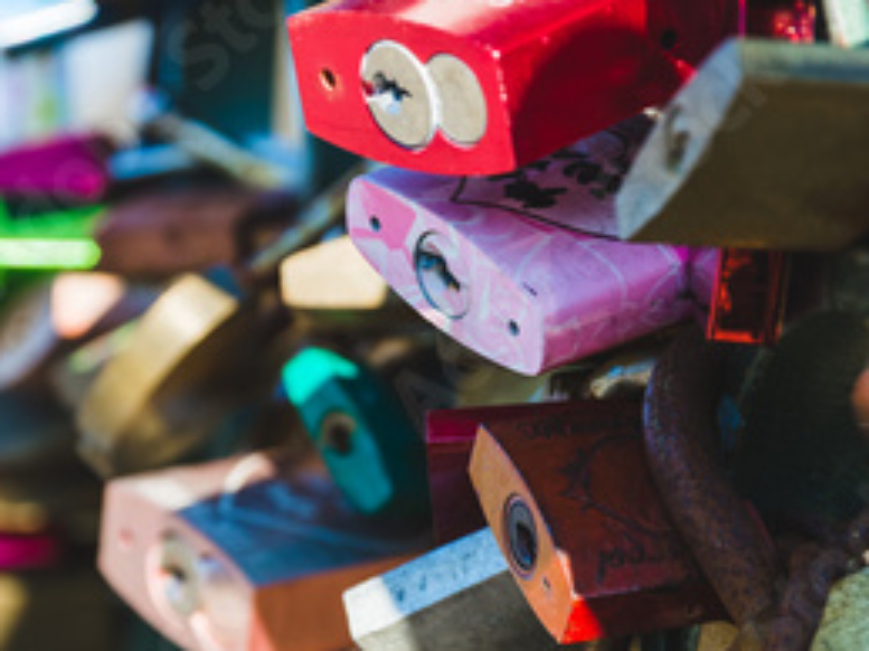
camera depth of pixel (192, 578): 35.8 centimeters
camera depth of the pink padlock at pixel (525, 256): 29.0 centimeters
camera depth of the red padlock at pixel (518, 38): 27.5 centimeters
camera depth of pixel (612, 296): 29.1 centimeters
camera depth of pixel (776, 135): 24.5 centimeters
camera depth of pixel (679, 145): 24.8 centimeters
